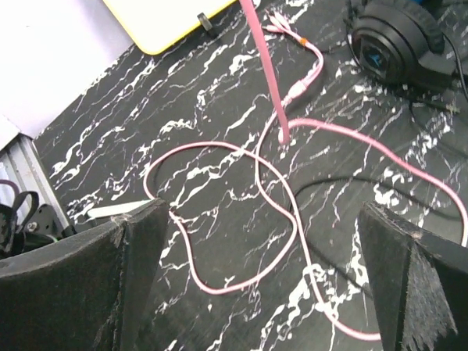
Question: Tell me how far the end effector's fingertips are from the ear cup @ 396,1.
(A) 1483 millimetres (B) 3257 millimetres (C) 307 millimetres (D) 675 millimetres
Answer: C

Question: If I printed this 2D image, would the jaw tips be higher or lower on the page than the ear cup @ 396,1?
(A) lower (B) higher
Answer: A

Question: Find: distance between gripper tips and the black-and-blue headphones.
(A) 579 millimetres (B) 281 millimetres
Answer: B

